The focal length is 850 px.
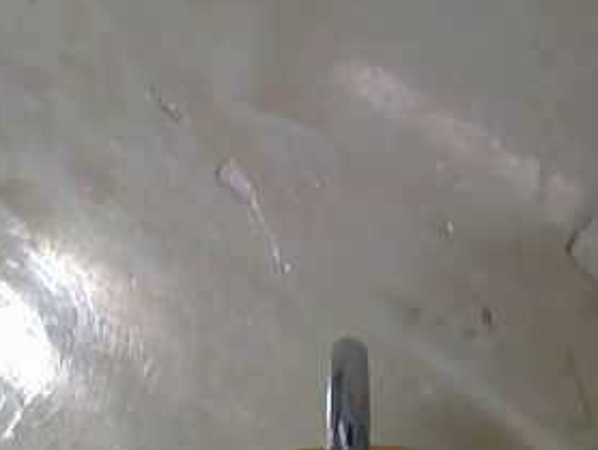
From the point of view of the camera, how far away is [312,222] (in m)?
0.12

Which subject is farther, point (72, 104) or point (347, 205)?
point (72, 104)

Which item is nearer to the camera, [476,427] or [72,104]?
[476,427]

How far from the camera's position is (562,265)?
3.77 inches

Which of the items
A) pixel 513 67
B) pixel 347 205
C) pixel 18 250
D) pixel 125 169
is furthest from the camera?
pixel 18 250

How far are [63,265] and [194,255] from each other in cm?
3.8

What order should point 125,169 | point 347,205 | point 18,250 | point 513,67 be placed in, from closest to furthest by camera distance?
point 513,67 → point 347,205 → point 125,169 → point 18,250

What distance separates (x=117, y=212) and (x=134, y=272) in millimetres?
11

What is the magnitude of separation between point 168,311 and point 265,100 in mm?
46

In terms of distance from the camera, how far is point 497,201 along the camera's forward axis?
0.324 feet

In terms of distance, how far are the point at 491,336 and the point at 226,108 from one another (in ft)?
0.16

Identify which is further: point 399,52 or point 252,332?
point 252,332

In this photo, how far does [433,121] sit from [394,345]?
0.106ft

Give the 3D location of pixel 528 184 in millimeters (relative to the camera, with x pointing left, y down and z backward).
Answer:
(-26, -5, -95)

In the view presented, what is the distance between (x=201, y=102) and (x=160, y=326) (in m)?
0.04

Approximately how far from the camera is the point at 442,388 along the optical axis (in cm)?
11.3

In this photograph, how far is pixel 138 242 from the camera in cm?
14.5

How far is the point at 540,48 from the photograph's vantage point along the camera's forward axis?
9.0cm

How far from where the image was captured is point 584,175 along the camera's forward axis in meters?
0.09

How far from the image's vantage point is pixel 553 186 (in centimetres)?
9.4

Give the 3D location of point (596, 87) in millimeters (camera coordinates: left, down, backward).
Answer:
(-31, -14, -87)

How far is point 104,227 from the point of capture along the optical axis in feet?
0.49

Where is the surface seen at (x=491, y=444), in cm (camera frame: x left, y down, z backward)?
(-2.5, 2.8, -11.0)
